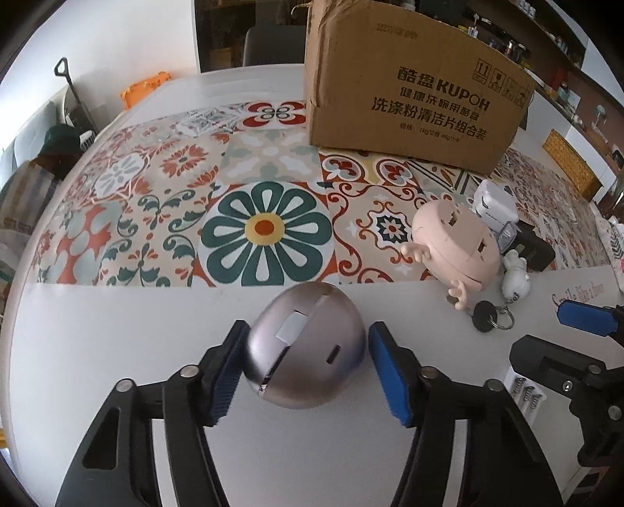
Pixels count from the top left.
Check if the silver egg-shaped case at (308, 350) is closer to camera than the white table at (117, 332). yes
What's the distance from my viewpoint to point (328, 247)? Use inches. It's roughly 6.1 inches from the lens.
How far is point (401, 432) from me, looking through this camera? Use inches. Approximately 3.9 inches.
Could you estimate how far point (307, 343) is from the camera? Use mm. Around 92 millimeters.
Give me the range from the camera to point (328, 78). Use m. The depth is 0.149 meters.
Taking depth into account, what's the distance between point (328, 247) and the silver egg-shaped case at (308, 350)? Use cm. Estimated: 8.0 centimeters.
